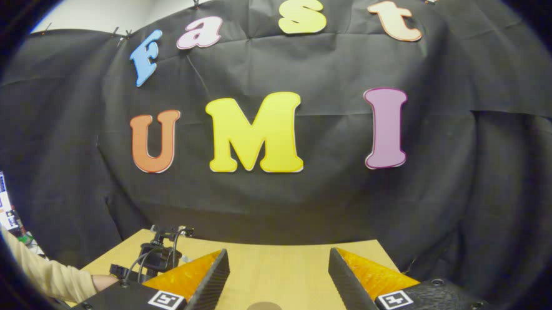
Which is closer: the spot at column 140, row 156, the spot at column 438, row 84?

I'd say the spot at column 438, row 84.

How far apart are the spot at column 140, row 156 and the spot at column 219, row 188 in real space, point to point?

approx 45.6 centimeters

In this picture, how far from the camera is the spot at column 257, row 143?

The spot at column 257, row 143 sits about 72.2 centimeters away.

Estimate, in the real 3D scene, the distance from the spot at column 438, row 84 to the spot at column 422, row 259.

89.0 centimeters

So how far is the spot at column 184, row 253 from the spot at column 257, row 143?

That's roughly 58.0 centimeters.

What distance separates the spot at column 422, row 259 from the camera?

I'd say 61.6 centimeters.

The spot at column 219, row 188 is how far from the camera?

74.1 centimeters.

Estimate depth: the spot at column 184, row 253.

The camera is 65.3 centimeters from the spot at column 184, row 253.

